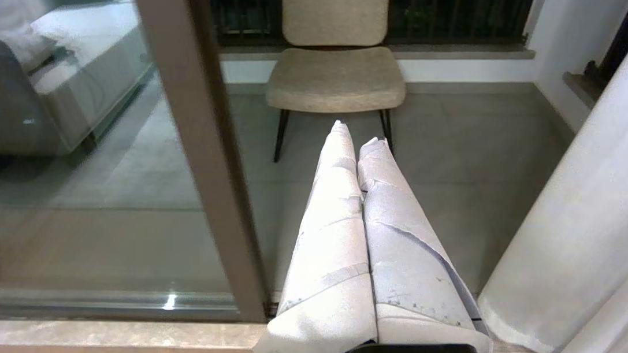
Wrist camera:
the surface at (439,47) distance from lens (meters) ... 2.11
the surface at (476,286) camera range (meters) ... 1.32
the surface at (489,59) camera depth (meters) ... 2.10
